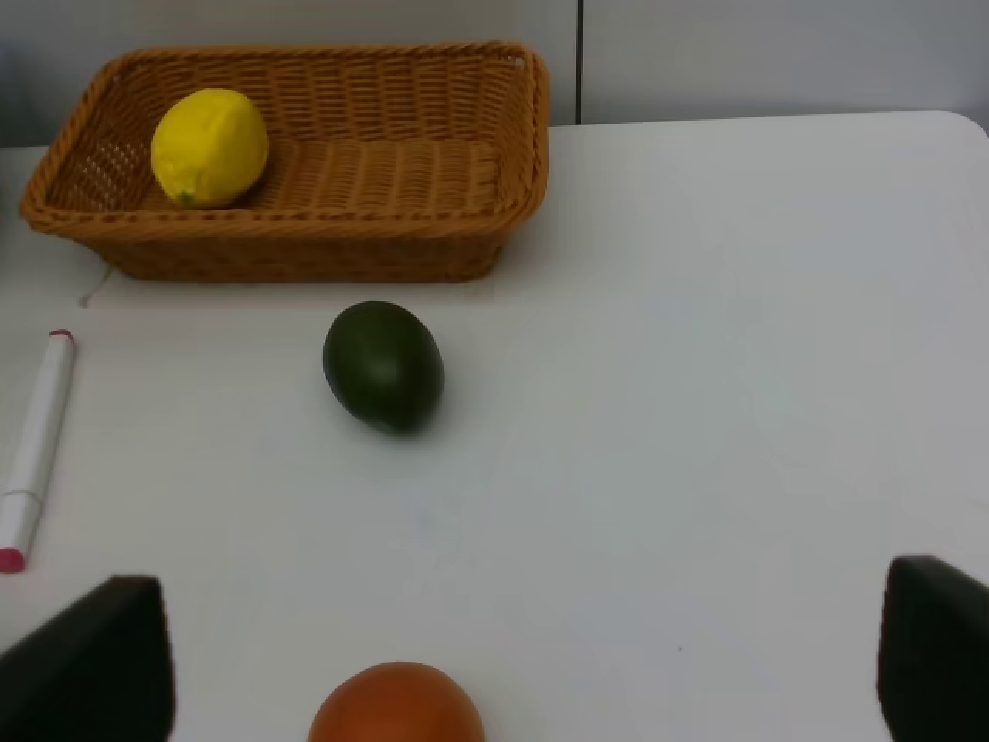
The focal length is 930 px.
Input: Would you agree or disagree that, from the camera's view, the green fruit near column 384, row 364 is not on the gripper's left?
Output: Disagree
Input: To get the green fruit near column 384, row 364 farther from the gripper, should someone slide it left or right in the camera image?
Output: Left
